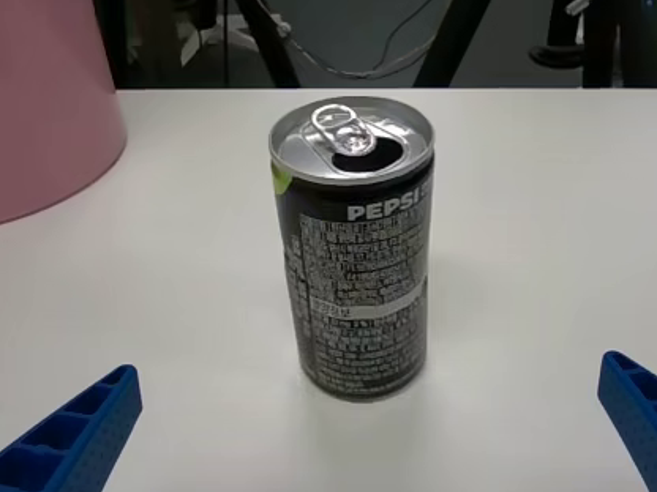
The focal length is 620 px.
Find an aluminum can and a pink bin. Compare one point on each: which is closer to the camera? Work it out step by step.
Aluminum can: at (354, 268), depth ≈ 19.5 cm
Pink bin: at (38, 10), depth ≈ 29.8 cm
Compare the depths: 19.5 < 29.8
Answer: aluminum can
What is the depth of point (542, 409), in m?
0.230
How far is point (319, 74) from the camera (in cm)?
238.7
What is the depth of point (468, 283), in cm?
28.6
